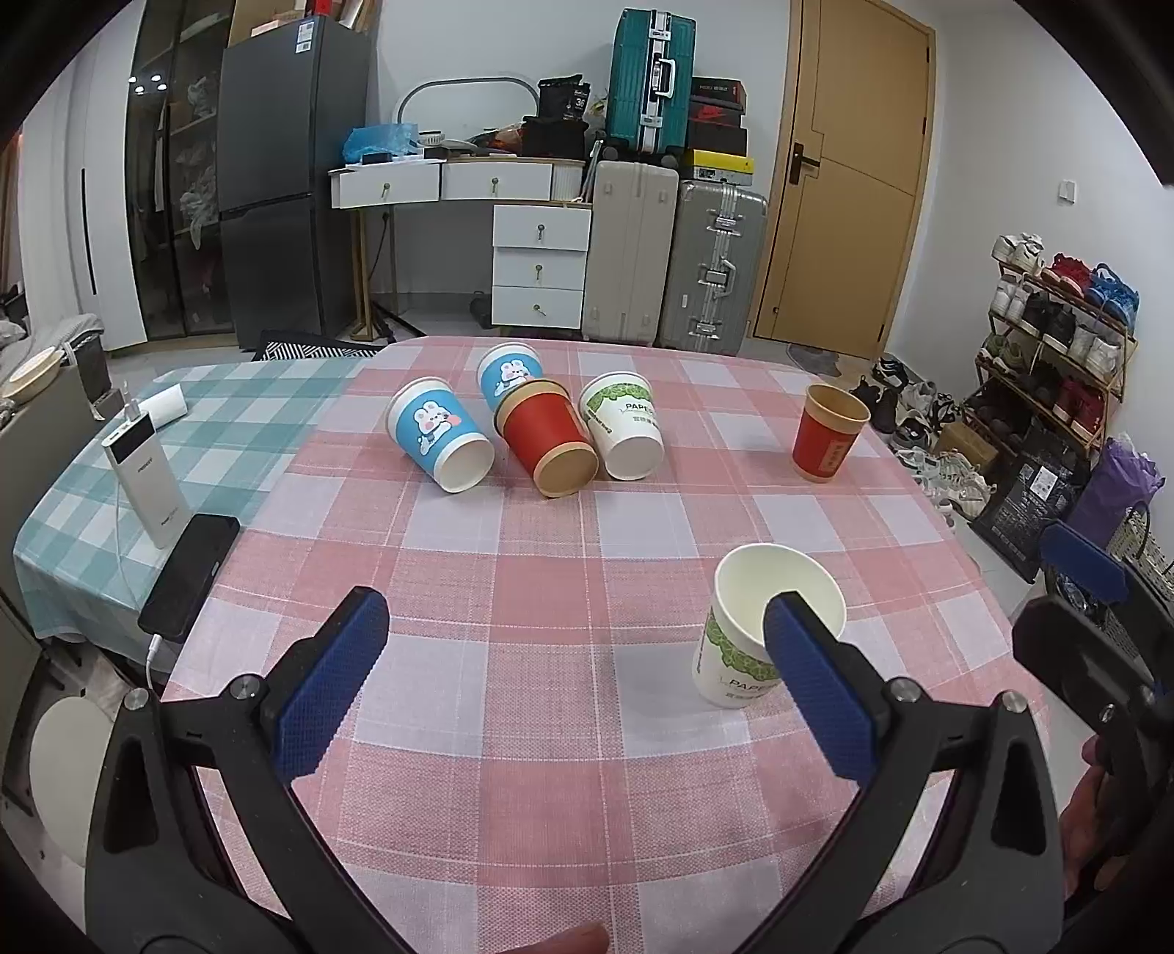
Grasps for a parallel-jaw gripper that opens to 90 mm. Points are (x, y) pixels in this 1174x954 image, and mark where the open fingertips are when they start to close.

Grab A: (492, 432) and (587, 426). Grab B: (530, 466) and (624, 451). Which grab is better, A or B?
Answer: A

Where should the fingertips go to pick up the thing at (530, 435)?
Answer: [[495, 443], [592, 433]]

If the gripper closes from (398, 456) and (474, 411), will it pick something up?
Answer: Yes

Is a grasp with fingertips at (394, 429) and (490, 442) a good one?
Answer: No

